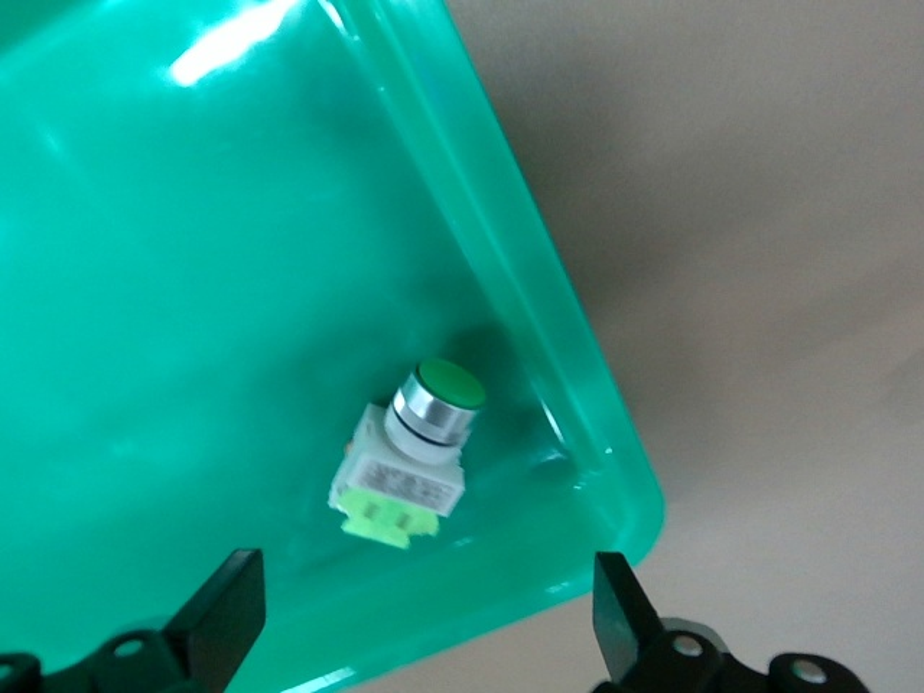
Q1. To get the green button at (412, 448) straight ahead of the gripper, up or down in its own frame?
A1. Move up.

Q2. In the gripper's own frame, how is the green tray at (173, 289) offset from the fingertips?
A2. The gripper should go 8.3 cm left, 8.1 cm up and 2.0 cm forward.

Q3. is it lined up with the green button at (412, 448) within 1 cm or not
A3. No

